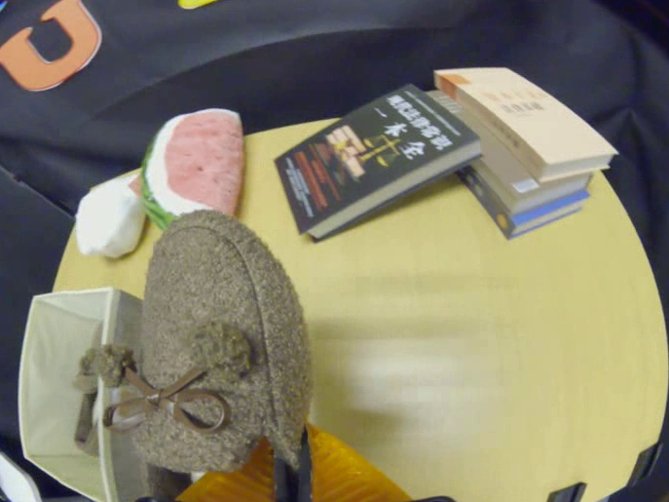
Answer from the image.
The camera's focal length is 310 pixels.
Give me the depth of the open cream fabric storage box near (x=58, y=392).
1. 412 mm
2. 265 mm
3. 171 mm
2.

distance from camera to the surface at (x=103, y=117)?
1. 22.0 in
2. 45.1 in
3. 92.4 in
1.

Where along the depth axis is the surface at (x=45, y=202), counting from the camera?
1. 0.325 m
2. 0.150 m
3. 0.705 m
3.

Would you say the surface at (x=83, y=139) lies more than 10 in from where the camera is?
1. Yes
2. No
1.

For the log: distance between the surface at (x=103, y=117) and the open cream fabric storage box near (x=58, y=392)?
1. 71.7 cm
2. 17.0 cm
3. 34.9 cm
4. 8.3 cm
1.

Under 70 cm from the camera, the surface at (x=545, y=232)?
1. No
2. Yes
2.

